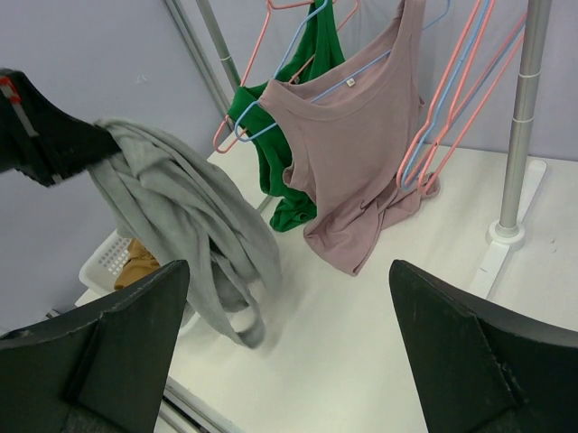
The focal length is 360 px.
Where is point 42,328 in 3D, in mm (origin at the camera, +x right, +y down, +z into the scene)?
(-56, 24, 78)

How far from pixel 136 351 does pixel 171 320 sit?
2.7cm

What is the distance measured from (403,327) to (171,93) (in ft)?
3.252

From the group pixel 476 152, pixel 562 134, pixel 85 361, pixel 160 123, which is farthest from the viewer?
pixel 160 123

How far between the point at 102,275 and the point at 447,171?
0.778m

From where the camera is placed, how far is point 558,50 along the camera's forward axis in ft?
1.829

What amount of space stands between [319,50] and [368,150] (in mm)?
192

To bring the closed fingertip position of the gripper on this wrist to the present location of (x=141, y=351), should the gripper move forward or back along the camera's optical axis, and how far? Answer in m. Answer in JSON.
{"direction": "back", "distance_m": 0.048}

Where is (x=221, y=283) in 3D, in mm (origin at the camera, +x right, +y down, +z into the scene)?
(-104, 92, 517)

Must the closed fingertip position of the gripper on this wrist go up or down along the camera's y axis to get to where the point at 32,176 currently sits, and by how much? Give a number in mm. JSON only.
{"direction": "up", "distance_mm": 59}

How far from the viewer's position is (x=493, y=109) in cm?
68.6

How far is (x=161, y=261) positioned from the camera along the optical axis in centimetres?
44.5

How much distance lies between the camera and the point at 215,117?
1111 millimetres

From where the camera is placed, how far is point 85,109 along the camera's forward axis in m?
0.796

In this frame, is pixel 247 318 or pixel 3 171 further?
pixel 247 318

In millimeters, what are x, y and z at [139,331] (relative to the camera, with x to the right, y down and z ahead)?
(-44, 32, 101)

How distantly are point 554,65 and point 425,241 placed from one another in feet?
1.172

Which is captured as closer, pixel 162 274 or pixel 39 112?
pixel 162 274

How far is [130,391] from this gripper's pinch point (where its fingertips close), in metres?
0.074

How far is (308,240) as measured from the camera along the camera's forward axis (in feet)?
2.421

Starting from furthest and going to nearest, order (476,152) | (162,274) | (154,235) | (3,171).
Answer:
(476,152) → (154,235) → (3,171) → (162,274)

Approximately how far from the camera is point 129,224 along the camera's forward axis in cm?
42.1

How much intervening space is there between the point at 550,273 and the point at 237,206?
1.649 ft

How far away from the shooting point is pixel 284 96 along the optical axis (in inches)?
19.25

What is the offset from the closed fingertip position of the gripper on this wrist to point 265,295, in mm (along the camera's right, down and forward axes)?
(-52, 128, 546)

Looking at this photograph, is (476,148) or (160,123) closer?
(476,148)

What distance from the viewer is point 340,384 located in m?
0.546
